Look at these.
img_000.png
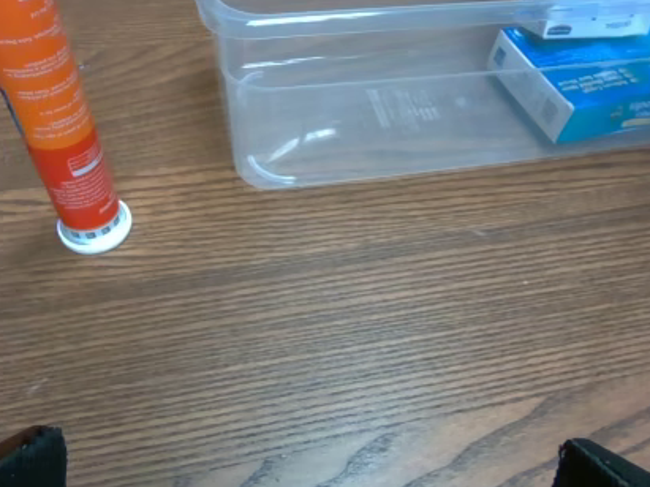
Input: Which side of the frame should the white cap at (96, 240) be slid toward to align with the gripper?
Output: right
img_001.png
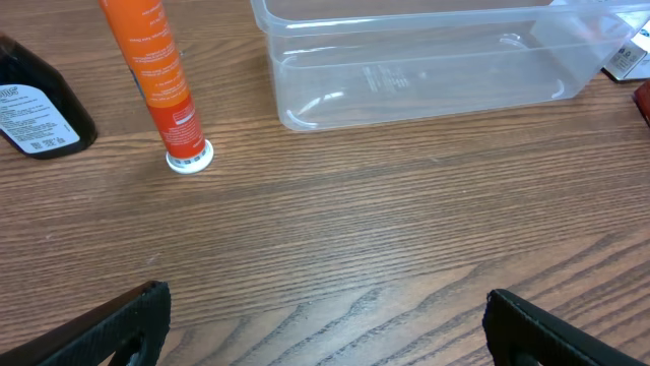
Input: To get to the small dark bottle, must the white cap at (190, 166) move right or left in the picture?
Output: left
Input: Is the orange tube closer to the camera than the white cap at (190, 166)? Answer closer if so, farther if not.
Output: closer
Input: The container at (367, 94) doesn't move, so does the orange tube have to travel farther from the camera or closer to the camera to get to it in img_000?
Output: farther
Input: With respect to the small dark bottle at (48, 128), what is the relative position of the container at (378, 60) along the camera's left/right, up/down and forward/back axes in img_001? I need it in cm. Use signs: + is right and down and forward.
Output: +22.9, -4.5, -0.3
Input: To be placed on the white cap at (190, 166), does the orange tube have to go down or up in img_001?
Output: down
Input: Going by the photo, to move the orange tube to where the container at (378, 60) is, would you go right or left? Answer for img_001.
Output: right
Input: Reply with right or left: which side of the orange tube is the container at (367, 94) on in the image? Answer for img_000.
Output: right
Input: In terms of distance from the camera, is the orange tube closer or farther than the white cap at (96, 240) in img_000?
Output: closer
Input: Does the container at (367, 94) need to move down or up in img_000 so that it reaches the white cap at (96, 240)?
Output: down
